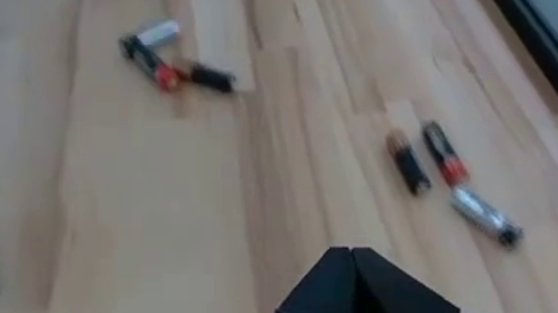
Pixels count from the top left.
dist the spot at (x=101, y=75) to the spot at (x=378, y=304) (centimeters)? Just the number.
36.3
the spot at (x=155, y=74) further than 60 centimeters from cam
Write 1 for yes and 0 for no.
0
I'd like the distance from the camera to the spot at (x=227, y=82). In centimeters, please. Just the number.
39.0
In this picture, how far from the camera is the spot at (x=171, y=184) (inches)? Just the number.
13.3
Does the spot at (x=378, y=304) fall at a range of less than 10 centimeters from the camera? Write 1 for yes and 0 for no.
1
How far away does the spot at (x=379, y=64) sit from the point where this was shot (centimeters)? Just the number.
43.4
